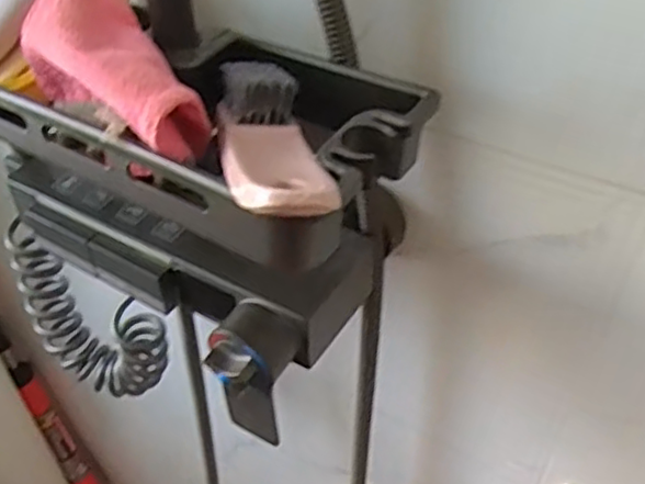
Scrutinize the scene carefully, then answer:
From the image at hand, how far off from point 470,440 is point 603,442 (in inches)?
4.18

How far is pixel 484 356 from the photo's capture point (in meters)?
0.527

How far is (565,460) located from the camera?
0.544 meters

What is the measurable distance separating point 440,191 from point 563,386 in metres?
0.172

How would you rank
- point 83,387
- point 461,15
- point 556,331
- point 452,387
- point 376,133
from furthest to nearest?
point 83,387 → point 452,387 → point 556,331 → point 461,15 → point 376,133

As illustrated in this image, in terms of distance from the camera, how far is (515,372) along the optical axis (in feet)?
1.718

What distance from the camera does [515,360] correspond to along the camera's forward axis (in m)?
0.516

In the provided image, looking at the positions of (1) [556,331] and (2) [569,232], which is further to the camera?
(1) [556,331]

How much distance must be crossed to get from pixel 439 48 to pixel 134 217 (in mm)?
211

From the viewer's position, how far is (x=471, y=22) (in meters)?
0.361

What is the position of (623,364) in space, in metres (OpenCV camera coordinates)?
(0.180, 0.075, 0.470)

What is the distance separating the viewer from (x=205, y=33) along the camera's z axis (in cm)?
39.0

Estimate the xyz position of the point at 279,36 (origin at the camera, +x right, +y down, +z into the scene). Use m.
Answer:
(-0.026, -0.117, 0.415)

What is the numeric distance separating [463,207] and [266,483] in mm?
575

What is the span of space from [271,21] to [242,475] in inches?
24.87

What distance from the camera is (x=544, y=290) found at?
0.449m

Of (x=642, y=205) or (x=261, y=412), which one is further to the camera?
(x=261, y=412)

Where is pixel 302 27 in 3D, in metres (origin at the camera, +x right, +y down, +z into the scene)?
(-0.013, -0.123, 0.419)

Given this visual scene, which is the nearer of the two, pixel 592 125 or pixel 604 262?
pixel 592 125

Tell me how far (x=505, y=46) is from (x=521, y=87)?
0.022 meters

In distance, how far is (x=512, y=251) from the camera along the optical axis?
17.13 inches

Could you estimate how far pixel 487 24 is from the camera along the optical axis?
1.174ft

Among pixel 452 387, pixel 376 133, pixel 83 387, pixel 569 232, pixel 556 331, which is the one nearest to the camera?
pixel 376 133
